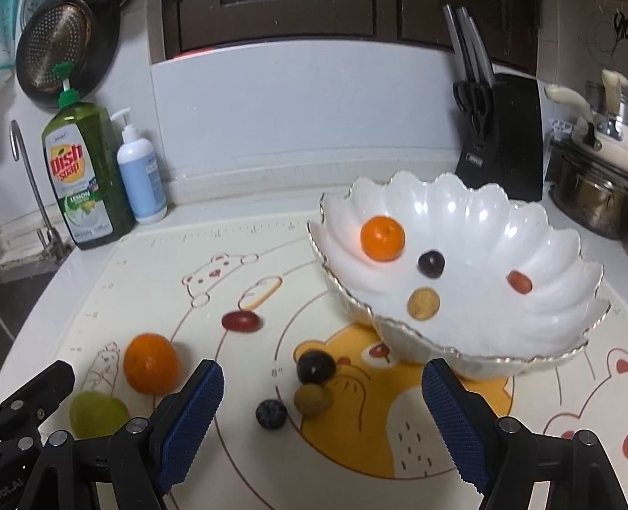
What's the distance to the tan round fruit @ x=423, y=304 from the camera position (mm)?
Close to 235mm.

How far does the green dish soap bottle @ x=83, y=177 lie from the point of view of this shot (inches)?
13.2in.

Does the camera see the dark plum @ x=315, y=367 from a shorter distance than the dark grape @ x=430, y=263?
yes

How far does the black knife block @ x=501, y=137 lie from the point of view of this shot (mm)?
About 382mm from the camera.

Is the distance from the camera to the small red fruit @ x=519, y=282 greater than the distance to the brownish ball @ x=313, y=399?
yes

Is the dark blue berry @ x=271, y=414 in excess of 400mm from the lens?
no

